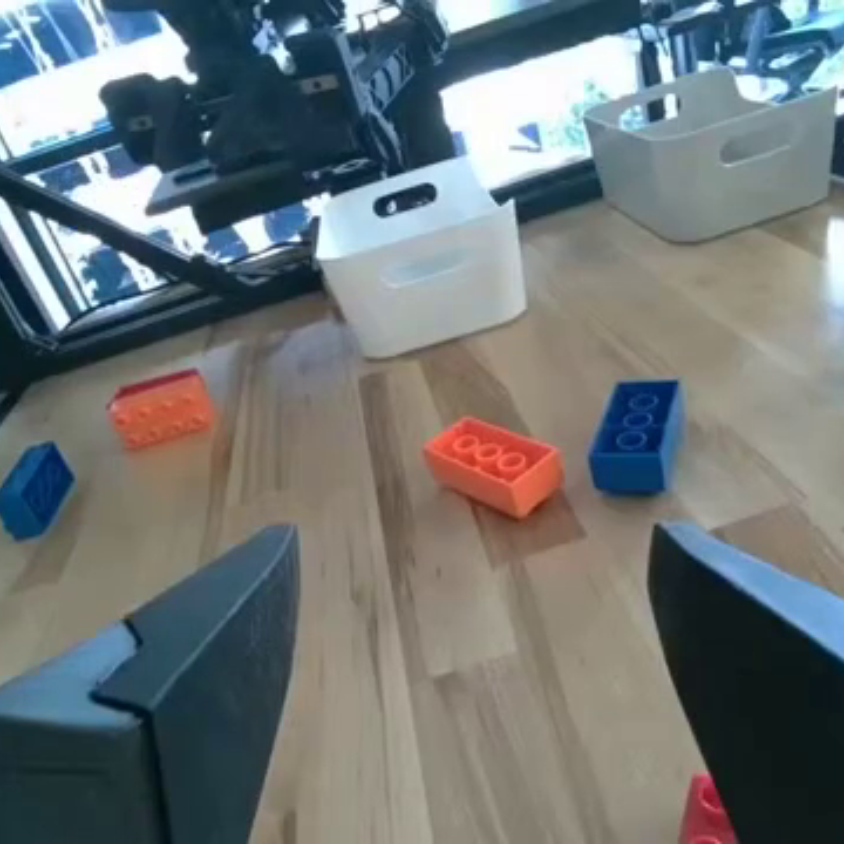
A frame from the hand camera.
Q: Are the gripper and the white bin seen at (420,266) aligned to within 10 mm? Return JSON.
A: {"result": false}
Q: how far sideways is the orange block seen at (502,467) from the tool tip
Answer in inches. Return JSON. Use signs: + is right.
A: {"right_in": 1.2}
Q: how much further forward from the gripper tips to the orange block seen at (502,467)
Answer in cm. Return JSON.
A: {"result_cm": 22.7}
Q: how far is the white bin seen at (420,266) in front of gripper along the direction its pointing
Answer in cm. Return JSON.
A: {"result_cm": 41.5}
